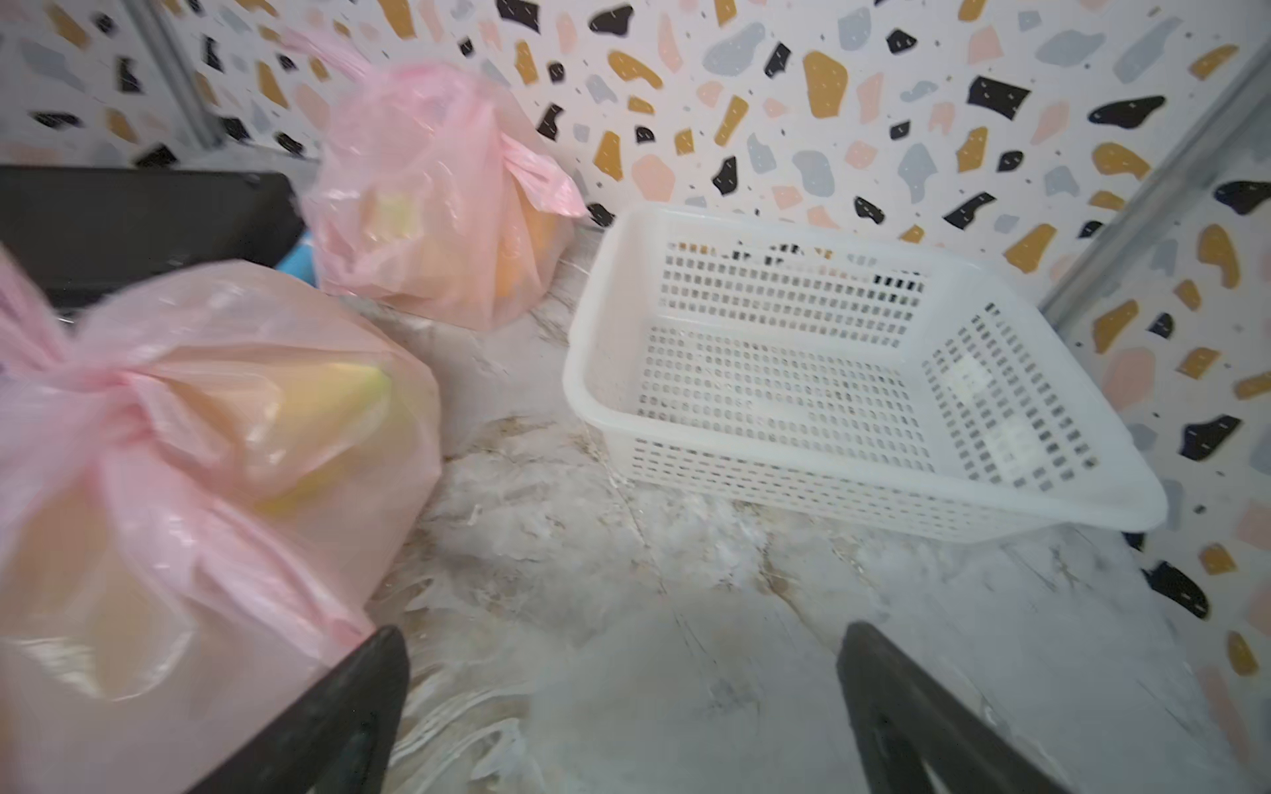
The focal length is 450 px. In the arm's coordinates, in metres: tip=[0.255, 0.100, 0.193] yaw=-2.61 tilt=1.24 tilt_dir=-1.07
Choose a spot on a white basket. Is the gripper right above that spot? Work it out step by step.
White basket: at (814, 370)
Where the gripper would land: (592, 771)
Gap right in the image: about 0.198 m
Gap up in the image: about 0.291 m
Image right, in the arm's axes = (cos(yaw), sin(yaw)) = (cos(-2.61), sin(-2.61)) = (-0.862, -0.507)
Image up, in the arm's axes = (-sin(yaw), cos(yaw)) = (0.507, -0.862)
Move = gap right * image right + gap up * image up = 0.198 * (-0.862, -0.507) + 0.291 * (0.507, -0.862) = (-0.023, -0.351) m
New position = tip + move = (0.255, 0.100) + (-0.023, -0.351) = (0.232, -0.251) m
Length of the move = sqrt((-0.023)^2 + (-0.351)^2) = 0.352 m
Lined up (within 0.02 m)? 0.352 >= 0.02, so no
